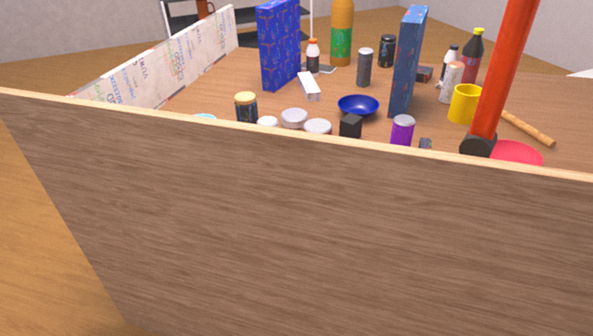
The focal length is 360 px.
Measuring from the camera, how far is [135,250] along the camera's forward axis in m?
0.95

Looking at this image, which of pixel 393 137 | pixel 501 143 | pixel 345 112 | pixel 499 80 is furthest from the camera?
pixel 345 112

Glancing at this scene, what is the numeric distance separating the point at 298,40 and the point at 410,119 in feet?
2.15

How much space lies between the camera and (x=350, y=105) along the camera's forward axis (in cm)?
119.8

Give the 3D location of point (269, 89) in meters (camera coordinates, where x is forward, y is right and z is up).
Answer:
(1.310, -0.099, 0.286)

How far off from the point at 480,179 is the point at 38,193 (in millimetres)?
2120

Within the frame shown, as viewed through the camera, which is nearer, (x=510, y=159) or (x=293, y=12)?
(x=510, y=159)

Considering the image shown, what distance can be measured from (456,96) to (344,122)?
0.36m

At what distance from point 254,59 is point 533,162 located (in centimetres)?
113.4

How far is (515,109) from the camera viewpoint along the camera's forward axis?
3.835ft

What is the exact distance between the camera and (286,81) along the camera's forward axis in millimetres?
1360

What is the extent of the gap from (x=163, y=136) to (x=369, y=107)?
2.392ft

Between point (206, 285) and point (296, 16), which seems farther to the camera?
point (296, 16)

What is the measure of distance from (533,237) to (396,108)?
0.65 meters

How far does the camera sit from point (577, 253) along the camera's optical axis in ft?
1.74

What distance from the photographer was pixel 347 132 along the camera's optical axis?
101.7cm

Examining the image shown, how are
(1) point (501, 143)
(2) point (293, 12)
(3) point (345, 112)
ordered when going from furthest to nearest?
(2) point (293, 12), (3) point (345, 112), (1) point (501, 143)

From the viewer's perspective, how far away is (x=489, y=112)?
774 mm

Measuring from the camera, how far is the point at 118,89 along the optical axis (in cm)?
105.1

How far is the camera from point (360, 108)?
3.910 feet

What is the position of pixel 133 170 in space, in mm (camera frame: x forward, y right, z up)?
(740, -337, -5)

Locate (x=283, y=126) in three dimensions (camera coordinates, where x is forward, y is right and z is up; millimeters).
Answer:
(1114, -40, 130)
